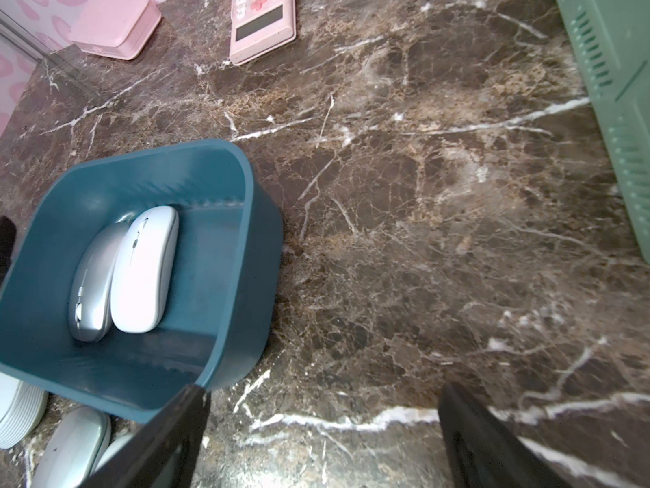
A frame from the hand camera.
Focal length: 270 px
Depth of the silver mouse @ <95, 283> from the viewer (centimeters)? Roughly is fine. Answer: Depth: 25 cm.
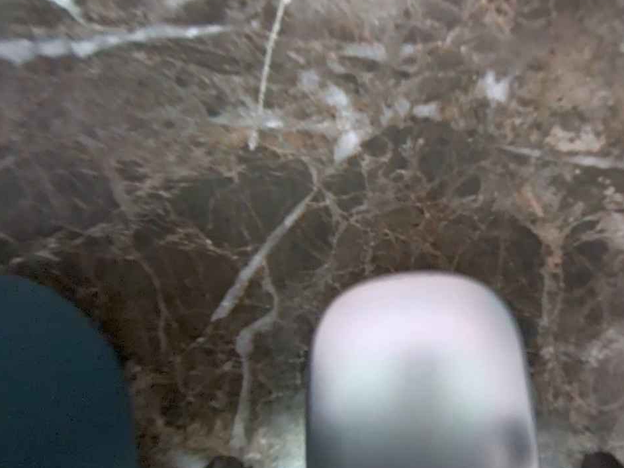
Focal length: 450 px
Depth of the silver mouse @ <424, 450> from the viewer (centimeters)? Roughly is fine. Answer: Depth: 10 cm.
